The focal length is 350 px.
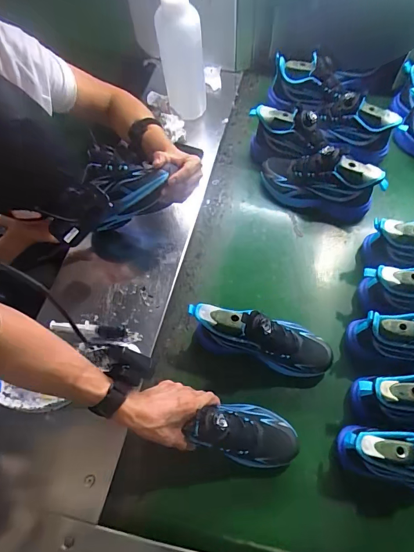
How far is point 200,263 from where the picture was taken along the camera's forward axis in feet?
2.54

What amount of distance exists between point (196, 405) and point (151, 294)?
0.909 feet

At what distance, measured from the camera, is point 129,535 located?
53.2 centimetres

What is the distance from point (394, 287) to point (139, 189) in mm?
483

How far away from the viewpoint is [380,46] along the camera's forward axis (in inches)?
34.01

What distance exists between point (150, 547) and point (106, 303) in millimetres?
425

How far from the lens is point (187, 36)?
2.880 feet

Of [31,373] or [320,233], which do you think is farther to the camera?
[320,233]

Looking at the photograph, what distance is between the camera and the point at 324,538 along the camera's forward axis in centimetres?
53.4

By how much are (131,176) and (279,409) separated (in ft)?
1.64

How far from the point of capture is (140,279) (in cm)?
74.1

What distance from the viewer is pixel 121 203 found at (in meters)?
0.66

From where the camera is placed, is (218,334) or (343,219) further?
(343,219)

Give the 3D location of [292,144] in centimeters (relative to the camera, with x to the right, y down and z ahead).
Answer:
(19.3, -28.8, 79.0)

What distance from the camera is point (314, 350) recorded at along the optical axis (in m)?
0.61

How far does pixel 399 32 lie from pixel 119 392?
1.01m

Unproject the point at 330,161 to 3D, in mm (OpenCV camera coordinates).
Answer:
(252, -231, 712)

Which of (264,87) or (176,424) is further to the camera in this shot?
(264,87)

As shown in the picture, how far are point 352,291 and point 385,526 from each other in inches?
16.75

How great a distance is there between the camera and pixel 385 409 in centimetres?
55.0

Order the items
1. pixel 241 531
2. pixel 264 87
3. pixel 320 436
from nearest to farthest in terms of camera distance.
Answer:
pixel 241 531 → pixel 320 436 → pixel 264 87

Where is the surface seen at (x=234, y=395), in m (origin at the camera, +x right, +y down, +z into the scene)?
(0.054, 0.232, 0.661)

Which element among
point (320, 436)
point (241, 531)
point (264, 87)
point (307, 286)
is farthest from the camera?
point (264, 87)
